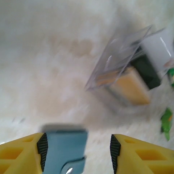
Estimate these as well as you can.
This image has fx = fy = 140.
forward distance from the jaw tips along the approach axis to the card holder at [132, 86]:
4.7 inches
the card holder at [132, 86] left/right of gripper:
right
